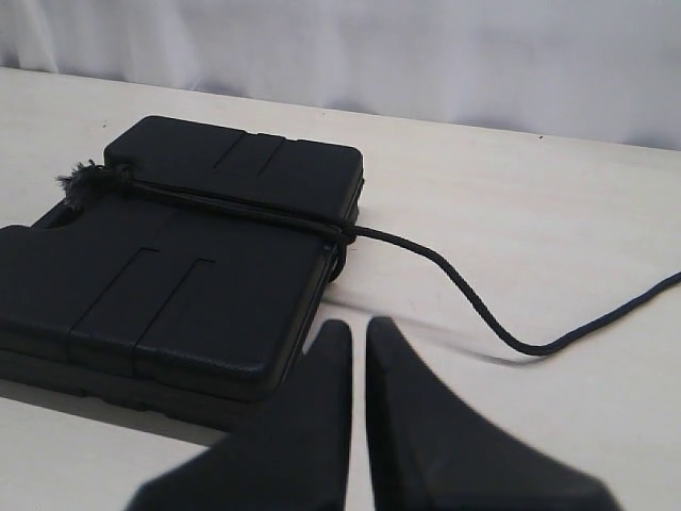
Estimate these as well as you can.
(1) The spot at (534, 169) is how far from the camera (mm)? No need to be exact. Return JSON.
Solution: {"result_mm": 612}
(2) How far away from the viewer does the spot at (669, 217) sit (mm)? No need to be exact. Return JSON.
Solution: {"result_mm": 544}
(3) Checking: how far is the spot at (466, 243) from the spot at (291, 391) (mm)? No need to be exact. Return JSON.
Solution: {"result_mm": 413}
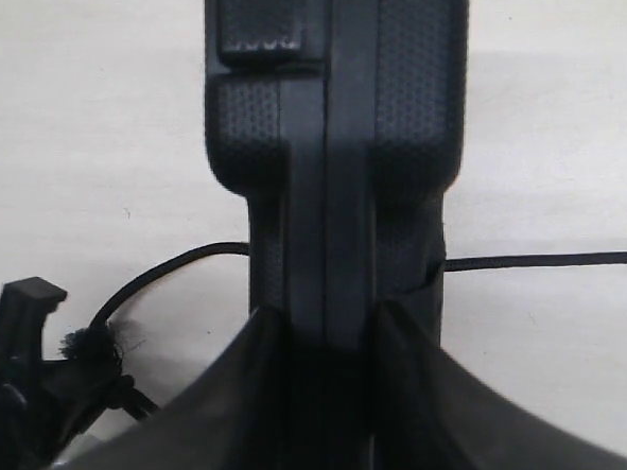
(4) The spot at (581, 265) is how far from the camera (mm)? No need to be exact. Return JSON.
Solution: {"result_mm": 305}
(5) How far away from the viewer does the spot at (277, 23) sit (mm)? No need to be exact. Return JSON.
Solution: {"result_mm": 109}
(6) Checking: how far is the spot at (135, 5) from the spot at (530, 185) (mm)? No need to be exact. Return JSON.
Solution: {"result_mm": 266}
